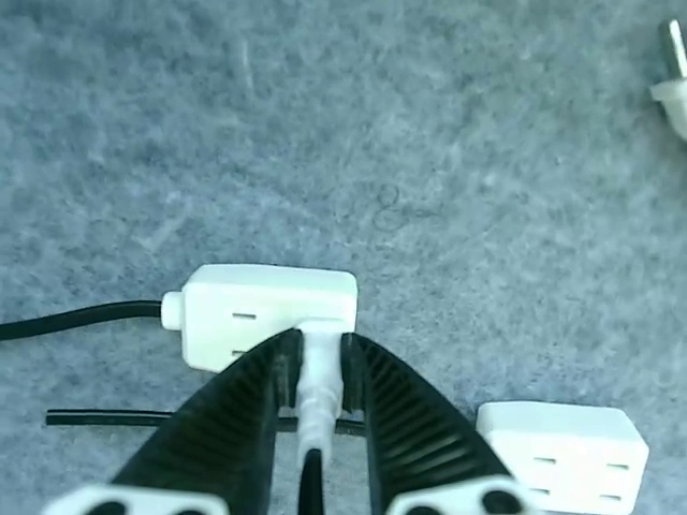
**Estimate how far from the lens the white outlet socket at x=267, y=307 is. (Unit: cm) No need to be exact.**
14 cm

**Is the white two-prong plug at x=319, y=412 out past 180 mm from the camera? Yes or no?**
no

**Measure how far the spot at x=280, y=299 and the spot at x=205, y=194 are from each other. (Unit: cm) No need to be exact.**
4 cm

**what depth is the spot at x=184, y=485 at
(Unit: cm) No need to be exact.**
8 cm

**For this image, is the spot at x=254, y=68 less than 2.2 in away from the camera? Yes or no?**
no

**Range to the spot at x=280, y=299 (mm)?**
139 mm

